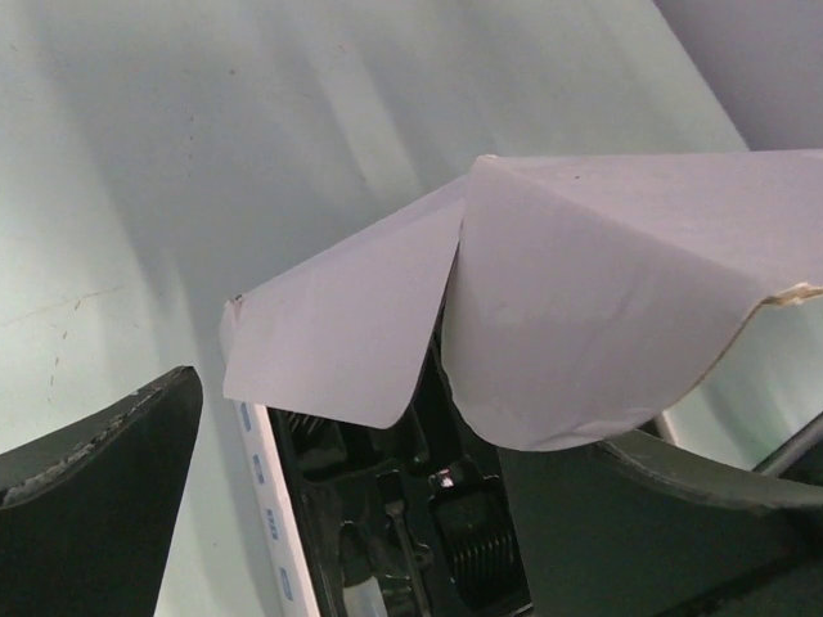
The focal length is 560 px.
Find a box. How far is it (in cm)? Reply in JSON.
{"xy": [592, 269], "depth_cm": 8.9}
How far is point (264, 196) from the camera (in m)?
0.394
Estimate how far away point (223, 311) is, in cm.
34.8
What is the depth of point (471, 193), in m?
0.111
